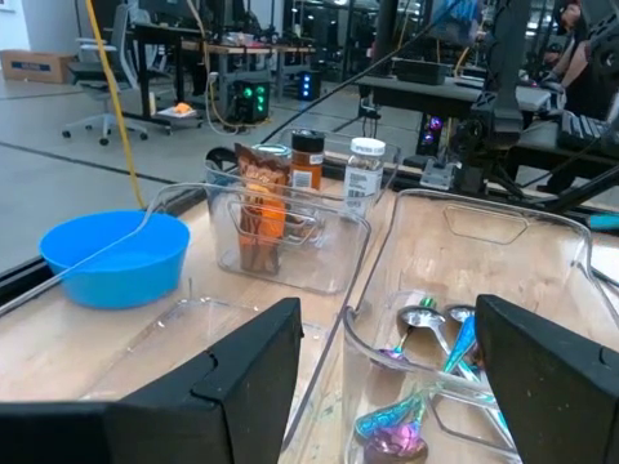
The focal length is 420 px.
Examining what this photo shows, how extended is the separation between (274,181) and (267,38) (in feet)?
16.301

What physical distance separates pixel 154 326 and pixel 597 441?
0.332 metres

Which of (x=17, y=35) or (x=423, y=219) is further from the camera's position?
(x=17, y=35)

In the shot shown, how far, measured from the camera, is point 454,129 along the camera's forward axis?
0.675m

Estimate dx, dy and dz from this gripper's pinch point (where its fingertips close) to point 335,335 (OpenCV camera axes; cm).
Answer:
(0.2, 6.5, 23.3)

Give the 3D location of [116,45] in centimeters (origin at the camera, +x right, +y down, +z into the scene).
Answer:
(-158.4, -154.0, 359.6)

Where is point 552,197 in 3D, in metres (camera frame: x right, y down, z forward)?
(0.399, -0.056, 0.650)

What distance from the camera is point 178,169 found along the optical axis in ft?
10.315

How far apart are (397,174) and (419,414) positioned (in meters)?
0.551

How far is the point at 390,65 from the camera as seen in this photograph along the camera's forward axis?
1.089 metres

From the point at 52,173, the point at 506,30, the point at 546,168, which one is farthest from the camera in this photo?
the point at 52,173

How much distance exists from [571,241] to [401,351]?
39.0 cm

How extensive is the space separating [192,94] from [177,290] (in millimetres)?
4587

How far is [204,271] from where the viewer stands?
42.7 cm

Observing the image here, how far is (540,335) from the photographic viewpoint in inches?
2.94

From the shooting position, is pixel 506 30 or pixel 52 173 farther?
pixel 52 173

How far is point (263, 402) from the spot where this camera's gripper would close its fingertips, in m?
0.044

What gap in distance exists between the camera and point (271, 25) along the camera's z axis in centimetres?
478.2

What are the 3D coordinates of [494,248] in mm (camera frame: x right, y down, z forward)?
(242, 21, 527)

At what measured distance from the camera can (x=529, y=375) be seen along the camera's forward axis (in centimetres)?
7.6

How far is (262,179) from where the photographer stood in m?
0.409

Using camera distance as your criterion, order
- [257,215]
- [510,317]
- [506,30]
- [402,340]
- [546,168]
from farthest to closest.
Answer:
[546,168]
[506,30]
[257,215]
[402,340]
[510,317]

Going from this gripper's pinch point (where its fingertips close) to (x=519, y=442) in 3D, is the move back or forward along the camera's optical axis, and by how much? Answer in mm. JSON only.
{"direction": "back", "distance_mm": 28}

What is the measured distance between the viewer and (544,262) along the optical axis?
0.498 m

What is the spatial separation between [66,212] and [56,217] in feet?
0.214

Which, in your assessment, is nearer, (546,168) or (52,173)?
(546,168)

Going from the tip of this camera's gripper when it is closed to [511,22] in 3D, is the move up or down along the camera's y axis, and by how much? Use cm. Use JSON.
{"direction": "up", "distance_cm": 32.7}
